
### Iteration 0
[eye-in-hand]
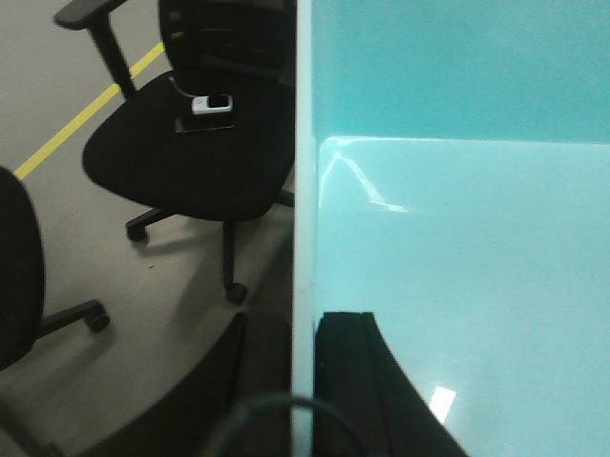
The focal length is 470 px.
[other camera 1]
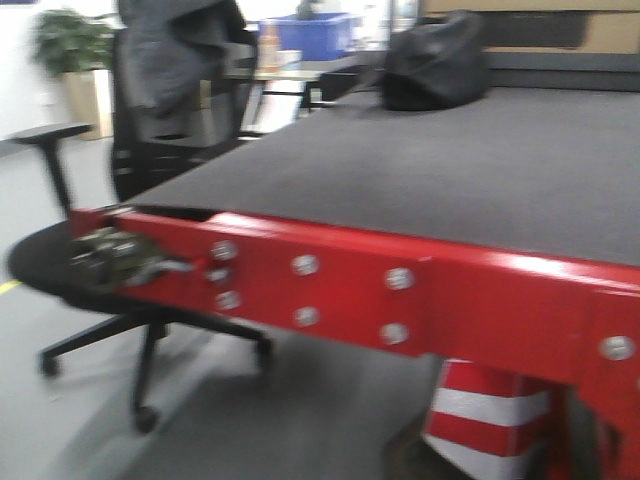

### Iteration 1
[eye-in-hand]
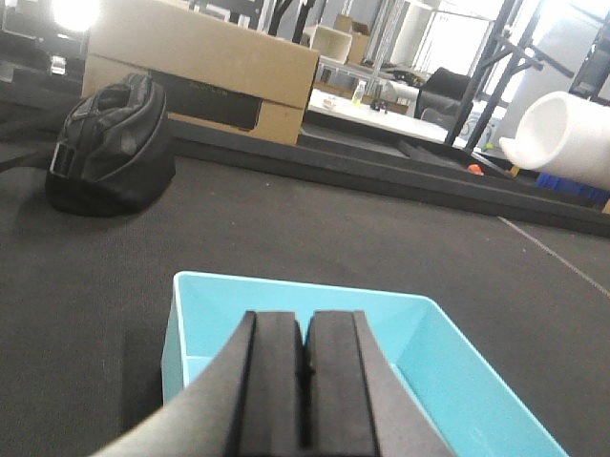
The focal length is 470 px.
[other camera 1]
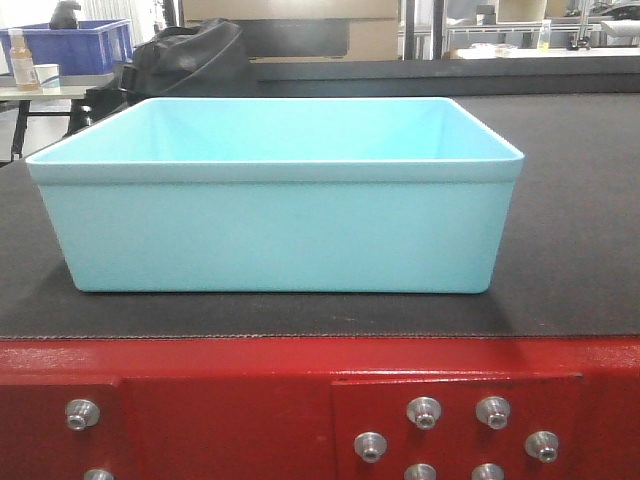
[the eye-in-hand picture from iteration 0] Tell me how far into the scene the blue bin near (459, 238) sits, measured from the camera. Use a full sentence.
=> In camera coordinates, the blue bin near (459, 238) has a depth of 215 mm.
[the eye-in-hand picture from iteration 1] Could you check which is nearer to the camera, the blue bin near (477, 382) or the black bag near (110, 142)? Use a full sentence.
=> Of the two, the blue bin near (477, 382) and the black bag near (110, 142), the one nearest the camera is the blue bin.
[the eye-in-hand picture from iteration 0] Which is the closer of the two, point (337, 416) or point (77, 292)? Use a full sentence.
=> Measured from the camera, the closer of point (337, 416) and point (77, 292) is point (337, 416).
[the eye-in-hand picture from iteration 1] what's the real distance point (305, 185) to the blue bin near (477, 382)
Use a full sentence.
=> The direct distance between point (305, 185) and the blue bin near (477, 382) works out to 740 mm.
